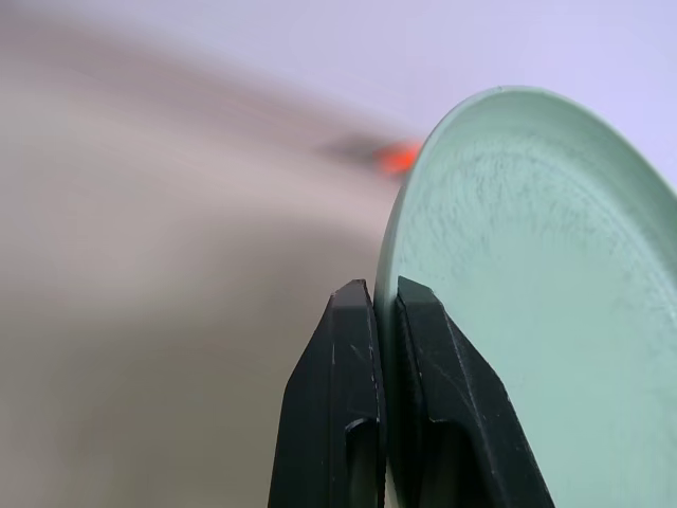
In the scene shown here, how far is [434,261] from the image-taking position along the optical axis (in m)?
0.124

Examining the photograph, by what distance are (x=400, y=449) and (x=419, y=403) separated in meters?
0.013

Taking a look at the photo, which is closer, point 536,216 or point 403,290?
point 403,290

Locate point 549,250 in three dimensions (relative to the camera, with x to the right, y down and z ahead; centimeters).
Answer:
(8.1, -0.2, 16.0)

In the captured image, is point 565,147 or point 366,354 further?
point 565,147

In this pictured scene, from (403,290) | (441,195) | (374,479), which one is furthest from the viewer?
(441,195)

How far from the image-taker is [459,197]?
5.43 inches

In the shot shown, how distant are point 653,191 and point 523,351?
117mm

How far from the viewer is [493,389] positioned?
6.5 cm

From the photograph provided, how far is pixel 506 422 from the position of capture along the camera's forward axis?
0.200 feet

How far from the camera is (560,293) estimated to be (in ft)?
0.508

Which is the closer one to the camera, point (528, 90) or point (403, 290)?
point (403, 290)

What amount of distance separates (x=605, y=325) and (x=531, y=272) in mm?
47

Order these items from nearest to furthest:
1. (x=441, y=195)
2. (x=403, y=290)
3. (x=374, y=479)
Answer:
(x=374, y=479) < (x=403, y=290) < (x=441, y=195)

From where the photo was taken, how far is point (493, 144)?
0.152 metres

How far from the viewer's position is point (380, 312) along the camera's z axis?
0.269 feet

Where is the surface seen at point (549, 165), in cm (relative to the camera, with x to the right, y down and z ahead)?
(8.5, -3.6, 16.8)

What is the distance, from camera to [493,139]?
5.98 inches

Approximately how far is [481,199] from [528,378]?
2.38 inches

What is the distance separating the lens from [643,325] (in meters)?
0.184

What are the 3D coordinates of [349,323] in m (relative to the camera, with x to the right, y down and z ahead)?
(0.002, 0.012, 0.074)

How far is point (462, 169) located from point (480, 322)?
0.168 ft

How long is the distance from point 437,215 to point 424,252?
0.047ft
